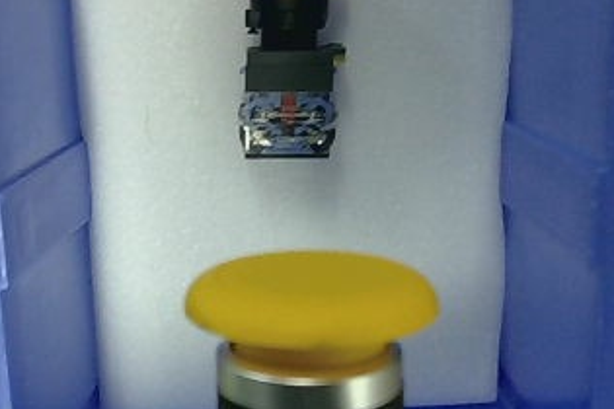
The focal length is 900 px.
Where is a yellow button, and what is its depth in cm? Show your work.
Position in the image: (297, 312)
Opposite edges: (188, 311), (437, 311)
Apparent span = 437 - 188 = 249 px
True span ≈ 4.0 cm
Distance = focal length · true span / apparent span = 900 · 4.0 / 249 = 14.5 cm
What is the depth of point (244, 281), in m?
0.149
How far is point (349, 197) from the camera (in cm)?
37.1
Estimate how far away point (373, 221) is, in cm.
37.3
